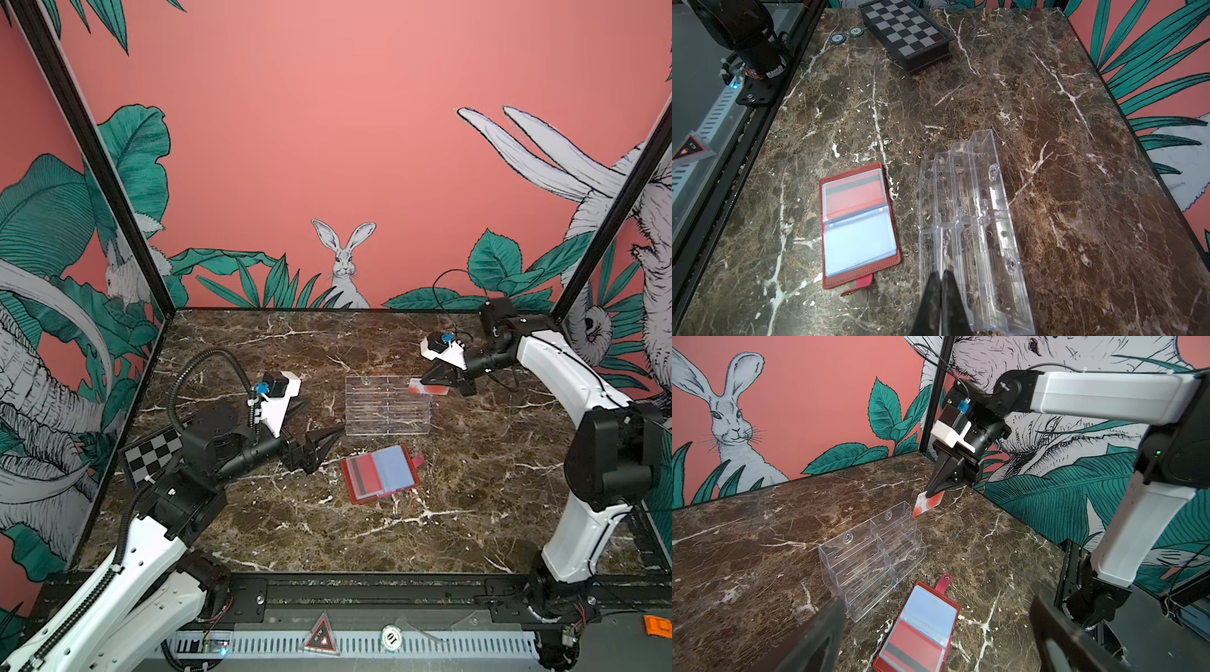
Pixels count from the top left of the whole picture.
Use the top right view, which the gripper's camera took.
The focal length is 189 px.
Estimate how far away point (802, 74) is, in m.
0.432
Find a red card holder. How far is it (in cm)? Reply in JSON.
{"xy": [861, 276], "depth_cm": 25.3}
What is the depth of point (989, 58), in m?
0.462
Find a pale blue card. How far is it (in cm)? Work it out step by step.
Pixel: (858, 250)
Opposite edges: (824, 251), (893, 230)
Size in pixels = √((893 - 824)² + (251 - 230)²) = 72 px
Actual size ≈ 9.8 cm
Distance = focal length × actual size / size in pixels = 189 × 9.8 / 72 = 25.7 cm
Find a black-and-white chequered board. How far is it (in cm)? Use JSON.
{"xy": [907, 31], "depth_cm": 44.3}
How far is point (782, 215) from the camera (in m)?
0.293
